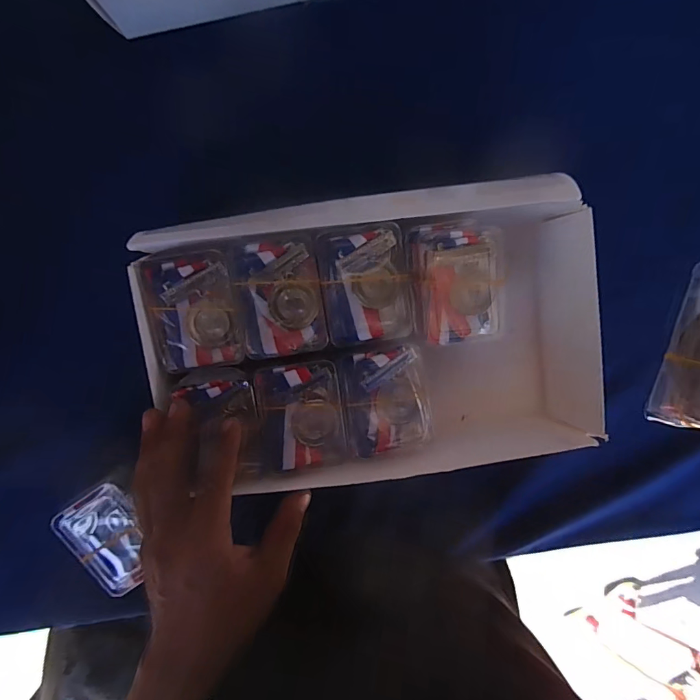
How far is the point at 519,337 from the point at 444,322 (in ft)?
0.338

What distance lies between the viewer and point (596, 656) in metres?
1.476

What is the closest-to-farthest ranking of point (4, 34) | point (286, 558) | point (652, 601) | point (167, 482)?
1. point (167, 482)
2. point (286, 558)
3. point (4, 34)
4. point (652, 601)

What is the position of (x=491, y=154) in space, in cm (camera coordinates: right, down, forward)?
(13.4, -18.5, 39.4)

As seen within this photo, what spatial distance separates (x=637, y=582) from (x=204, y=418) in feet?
5.885

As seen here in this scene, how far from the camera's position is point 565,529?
1.296 ft

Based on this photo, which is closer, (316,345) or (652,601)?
(316,345)

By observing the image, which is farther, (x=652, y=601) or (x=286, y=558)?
(x=652, y=601)

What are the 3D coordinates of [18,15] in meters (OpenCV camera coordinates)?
(-0.343, -0.347, 0.431)

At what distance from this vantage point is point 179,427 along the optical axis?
267mm

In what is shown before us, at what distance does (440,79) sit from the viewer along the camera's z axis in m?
0.377

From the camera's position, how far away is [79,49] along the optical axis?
48.6 cm

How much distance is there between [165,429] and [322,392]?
105 mm

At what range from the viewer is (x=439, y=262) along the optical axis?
0.281 meters

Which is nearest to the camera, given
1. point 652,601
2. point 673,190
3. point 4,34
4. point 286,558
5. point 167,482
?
point 167,482

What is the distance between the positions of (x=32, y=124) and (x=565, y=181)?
536mm

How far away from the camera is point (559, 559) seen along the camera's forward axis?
1.593 metres

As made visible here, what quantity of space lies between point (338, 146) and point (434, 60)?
0.372 ft

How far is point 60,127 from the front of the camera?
485 millimetres

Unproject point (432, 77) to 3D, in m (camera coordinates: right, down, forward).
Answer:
(0.074, -0.247, 0.376)

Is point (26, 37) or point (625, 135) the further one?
point (26, 37)

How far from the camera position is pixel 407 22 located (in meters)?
0.357

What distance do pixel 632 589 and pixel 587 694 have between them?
0.419 metres
